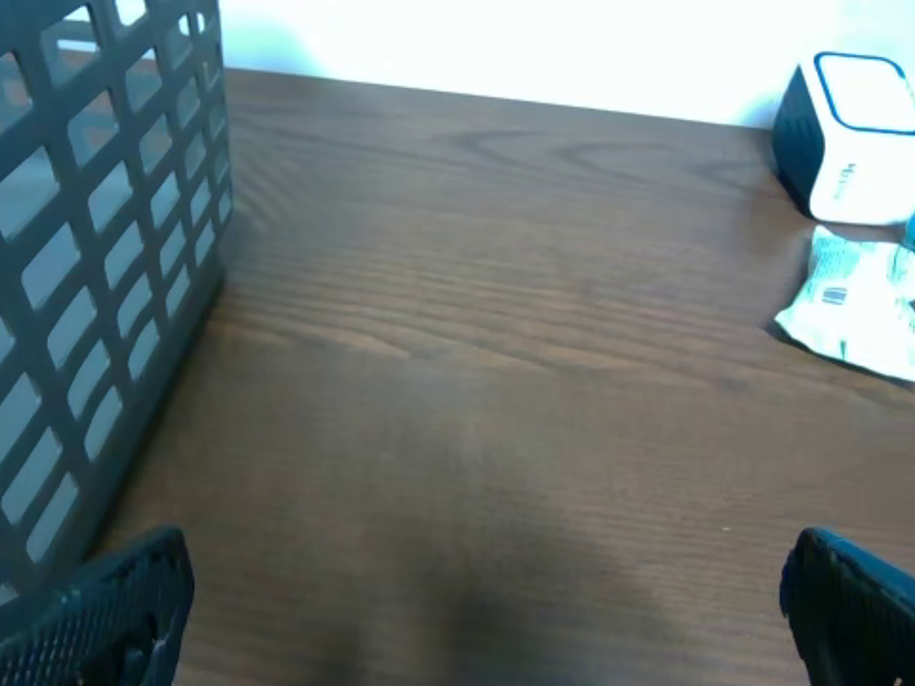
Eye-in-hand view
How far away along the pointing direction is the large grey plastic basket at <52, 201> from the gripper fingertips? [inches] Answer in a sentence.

The approach depth from the fingertips to the large grey plastic basket at <52, 201> is about 3.9 in.

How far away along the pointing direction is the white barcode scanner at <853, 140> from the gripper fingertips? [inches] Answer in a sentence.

The approach depth from the fingertips to the white barcode scanner at <853, 140> is about 14.5 in.

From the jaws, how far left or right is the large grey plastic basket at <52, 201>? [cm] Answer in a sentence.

The arm's lateral step to align the jaws with the large grey plastic basket at <52, 201> is 11.8 cm left.

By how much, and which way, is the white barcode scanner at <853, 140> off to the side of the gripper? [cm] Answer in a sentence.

I need to move sideways to line up with the white barcode scanner at <853, 140>, and the move is 25.2 cm right.

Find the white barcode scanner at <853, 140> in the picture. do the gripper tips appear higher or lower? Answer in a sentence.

The gripper tips are lower in the picture.

